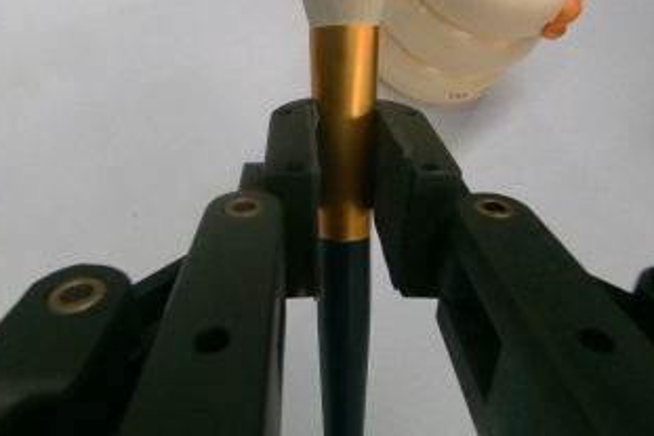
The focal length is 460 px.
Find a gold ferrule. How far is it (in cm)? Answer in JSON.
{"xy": [343, 43], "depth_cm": 9.6}
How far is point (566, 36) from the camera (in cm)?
33.6
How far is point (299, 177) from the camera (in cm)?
8.0
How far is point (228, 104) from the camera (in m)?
0.26
